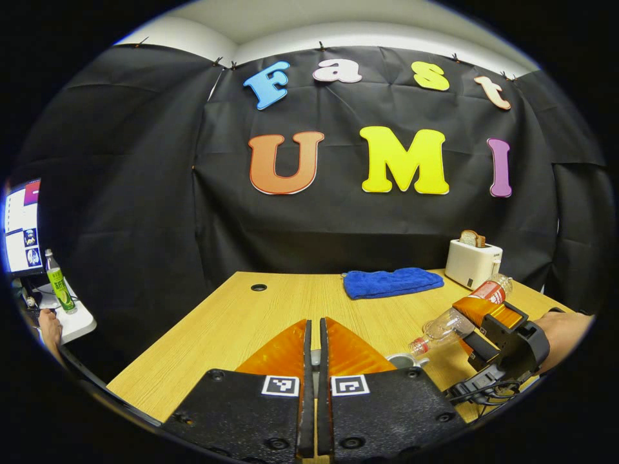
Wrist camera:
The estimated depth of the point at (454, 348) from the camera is 266 mm.
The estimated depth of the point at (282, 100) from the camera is 748 mm.
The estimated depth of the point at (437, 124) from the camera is 614 mm.
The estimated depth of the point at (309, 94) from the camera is 724 mm.
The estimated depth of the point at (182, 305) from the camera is 690 mm.
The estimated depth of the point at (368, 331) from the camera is 388 mm.
